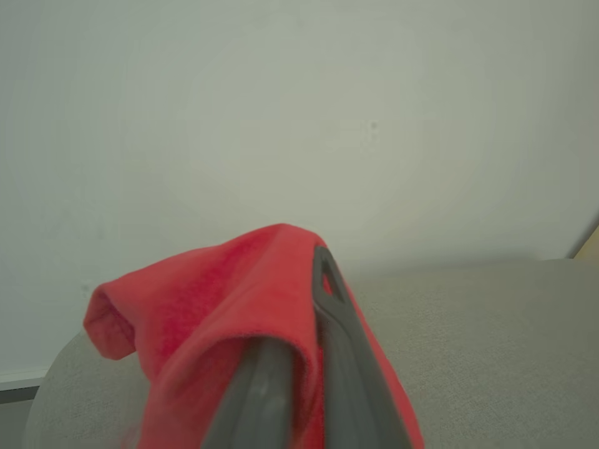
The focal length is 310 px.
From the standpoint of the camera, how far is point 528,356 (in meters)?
0.295

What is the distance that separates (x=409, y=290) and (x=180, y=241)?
0.331 metres

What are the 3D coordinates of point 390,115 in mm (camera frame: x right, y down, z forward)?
(124, -148, 418)

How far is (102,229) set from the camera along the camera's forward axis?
1.377 feet

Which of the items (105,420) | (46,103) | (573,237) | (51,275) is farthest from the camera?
(573,237)

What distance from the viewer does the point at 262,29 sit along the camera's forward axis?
0.339 metres

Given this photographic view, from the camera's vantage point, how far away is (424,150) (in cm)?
45.7

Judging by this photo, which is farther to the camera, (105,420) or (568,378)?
(568,378)

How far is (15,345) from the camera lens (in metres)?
0.481

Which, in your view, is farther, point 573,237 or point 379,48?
point 573,237

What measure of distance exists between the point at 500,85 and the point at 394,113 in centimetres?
16.4

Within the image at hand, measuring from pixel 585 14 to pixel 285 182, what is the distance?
0.473 meters

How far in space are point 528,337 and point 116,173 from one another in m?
0.528

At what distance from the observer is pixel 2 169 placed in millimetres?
354

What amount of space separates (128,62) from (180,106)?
0.203 ft

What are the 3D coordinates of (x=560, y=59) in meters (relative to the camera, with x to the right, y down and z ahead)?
(0.376, -0.240, 0.415)

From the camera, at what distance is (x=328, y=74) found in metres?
0.375

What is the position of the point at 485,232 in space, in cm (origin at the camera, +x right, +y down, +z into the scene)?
(37.3, 1.5, 58.1)

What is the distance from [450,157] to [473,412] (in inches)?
14.47

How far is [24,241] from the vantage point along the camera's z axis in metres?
0.402

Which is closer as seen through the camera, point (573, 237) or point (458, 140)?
point (458, 140)

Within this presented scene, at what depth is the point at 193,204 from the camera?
1.406 ft

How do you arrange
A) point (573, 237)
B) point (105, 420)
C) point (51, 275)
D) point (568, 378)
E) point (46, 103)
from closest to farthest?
point (105, 420), point (568, 378), point (46, 103), point (51, 275), point (573, 237)
